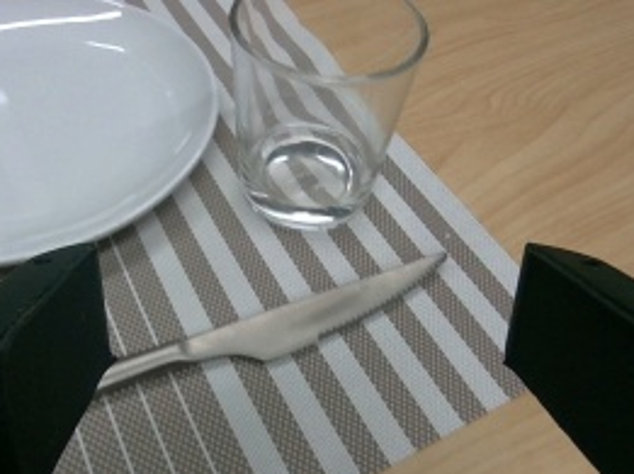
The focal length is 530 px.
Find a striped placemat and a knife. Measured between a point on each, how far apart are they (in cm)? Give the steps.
Striped placemat: at (231, 443), depth ≈ 19.0 cm
Knife: at (263, 336), depth ≈ 21.0 cm
Difference in the image plane ≈ 3.9 cm
Depth difference = 21.0 - 19.0 = 2.0 cm
Straight-line distance = sqrt(difference in the image plane^2 + depth difference^2) = sqrt(3.9^2 + 2.0^2) = 4.4 cm
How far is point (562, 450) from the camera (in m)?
0.20
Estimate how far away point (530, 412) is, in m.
0.20
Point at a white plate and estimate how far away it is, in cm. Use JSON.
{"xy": [3, 125], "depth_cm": 27.1}
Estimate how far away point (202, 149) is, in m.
0.25
